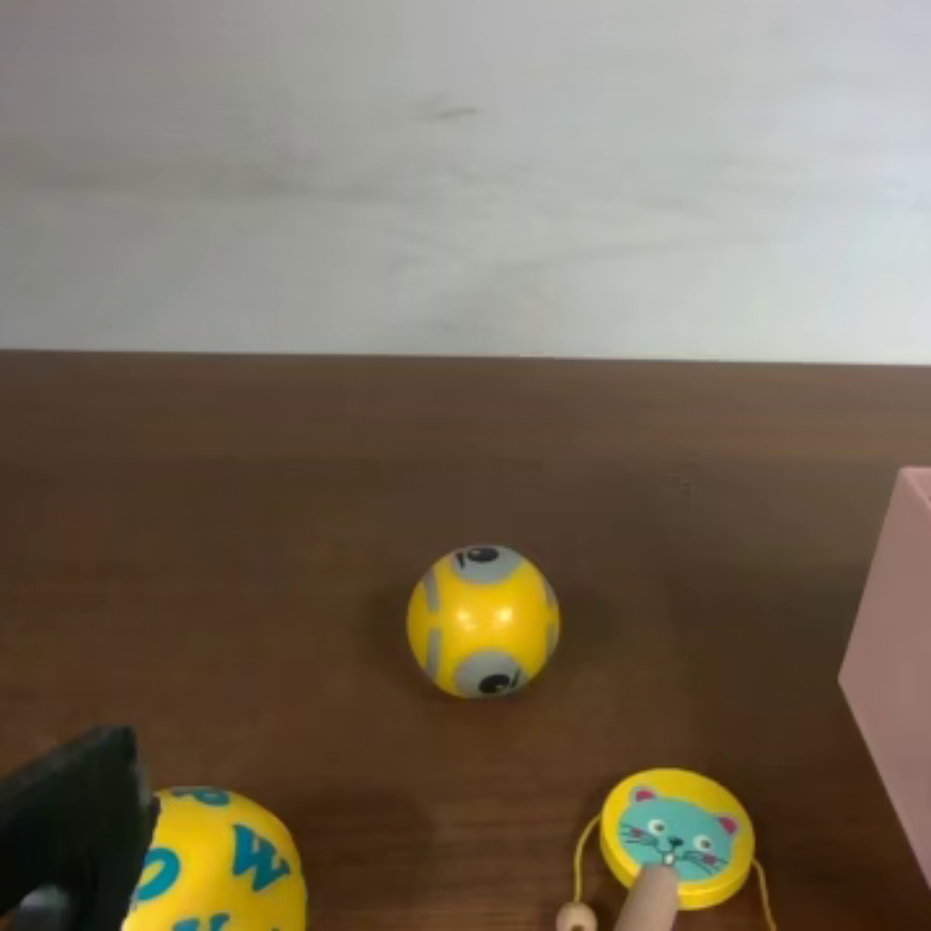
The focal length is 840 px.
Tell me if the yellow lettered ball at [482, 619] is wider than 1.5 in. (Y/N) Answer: Y
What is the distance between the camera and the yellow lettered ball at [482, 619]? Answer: Somewhere near 30.5 cm.
